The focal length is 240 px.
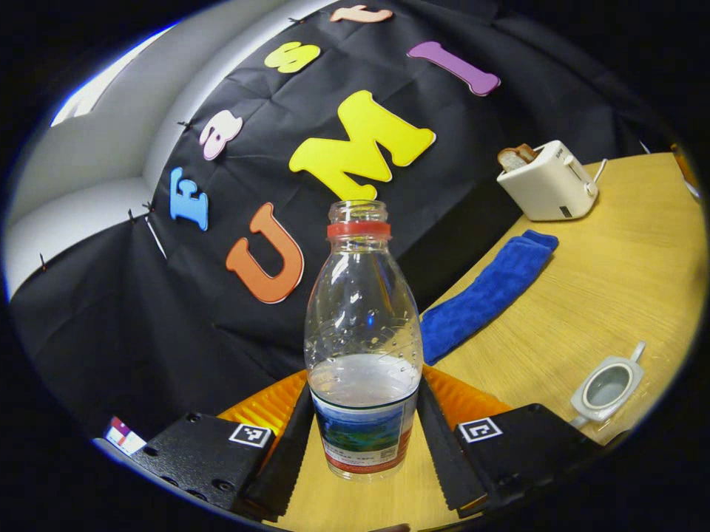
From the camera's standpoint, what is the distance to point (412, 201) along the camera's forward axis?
53.9 cm

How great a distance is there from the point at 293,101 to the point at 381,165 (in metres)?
0.391

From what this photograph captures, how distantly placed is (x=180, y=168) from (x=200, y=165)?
16.3cm

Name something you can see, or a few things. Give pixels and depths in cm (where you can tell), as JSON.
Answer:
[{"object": "water bottle", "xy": [363, 340]}, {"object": "toaster", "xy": [549, 181], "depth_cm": 29.3}, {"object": "towel", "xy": [486, 295], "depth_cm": 38.2}]

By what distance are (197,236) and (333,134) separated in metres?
0.649

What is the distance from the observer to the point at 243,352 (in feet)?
2.443

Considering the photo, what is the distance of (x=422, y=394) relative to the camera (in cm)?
10.0

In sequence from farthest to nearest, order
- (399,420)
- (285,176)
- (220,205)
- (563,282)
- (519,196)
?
1. (220,205)
2. (285,176)
3. (519,196)
4. (563,282)
5. (399,420)

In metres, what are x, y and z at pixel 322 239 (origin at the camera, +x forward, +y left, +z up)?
(0.617, 0.087, 0.079)

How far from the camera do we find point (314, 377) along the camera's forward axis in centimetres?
9.6

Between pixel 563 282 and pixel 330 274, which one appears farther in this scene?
pixel 563 282

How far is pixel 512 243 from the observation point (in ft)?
1.335

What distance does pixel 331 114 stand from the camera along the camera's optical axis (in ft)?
1.724

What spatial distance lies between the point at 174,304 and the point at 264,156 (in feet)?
2.262

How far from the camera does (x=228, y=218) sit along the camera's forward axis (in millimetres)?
702

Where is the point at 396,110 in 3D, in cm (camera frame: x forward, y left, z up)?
(48.7, -10.1, 46.5)

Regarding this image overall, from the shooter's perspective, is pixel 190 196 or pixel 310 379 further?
pixel 190 196

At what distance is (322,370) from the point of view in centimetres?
9.4
